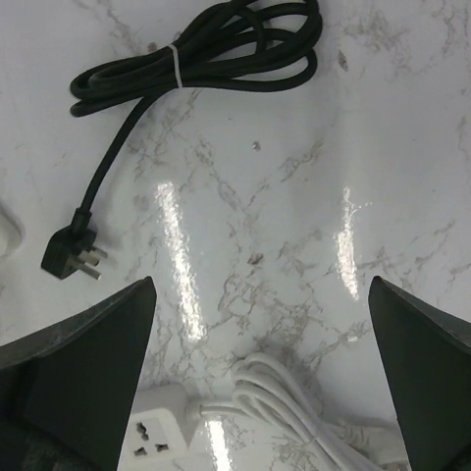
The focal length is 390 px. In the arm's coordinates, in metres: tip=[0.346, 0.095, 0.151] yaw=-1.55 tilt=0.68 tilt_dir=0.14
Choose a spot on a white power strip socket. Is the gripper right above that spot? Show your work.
White power strip socket: at (154, 432)
Spot straight below the gripper: (278, 228)
Offset right in the picture ≈ -0.096 m
Offset up in the picture ≈ -0.161 m
Picture right, in the arm's axes = (cos(yaw), sin(yaw)) = (cos(-1.55), sin(-1.55)) = (0.021, -1.000)
Picture up, in the arm's axes = (-sin(yaw), cos(yaw)) = (1.000, 0.021)
Move = offset right × picture right + offset up × picture up = -0.096 × (0.021, -1.000) + (-0.161) × (1.000, 0.021) = (-0.163, 0.093) m
Goal = tip + move = (0.346, 0.095) + (-0.163, 0.093) = (0.183, 0.188) m
Distance to move = √((-0.163)² + 0.093²) = 0.188 m
Lined up (within 0.02 m)? 0.188 ≥ 0.02, so no
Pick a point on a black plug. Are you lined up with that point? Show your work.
Black plug: at (69, 253)
Spot straight below the gripper: (278, 228)
Offset right in the picture ≈ -0.144 m
Offset up in the picture ≈ -0.013 m
Picture right, in the arm's axes = (cos(yaw), sin(yaw)) = (cos(-1.55), sin(-1.55)) = (0.021, -1.000)
Picture up, in the arm's axes = (-sin(yaw), cos(yaw)) = (1.000, 0.021)
Move = offset right × picture right + offset up × picture up = -0.144 × (0.021, -1.000) + (-0.013) × (1.000, 0.021) = (-0.016, 0.144) m
Goal = tip + move = (0.346, 0.095) + (-0.016, 0.144) = (0.330, 0.239) m
Distance to move = √((-0.016)² + 0.144²) = 0.145 m
Lined up (within 0.02 m)? 0.145 ≥ 0.02, so no
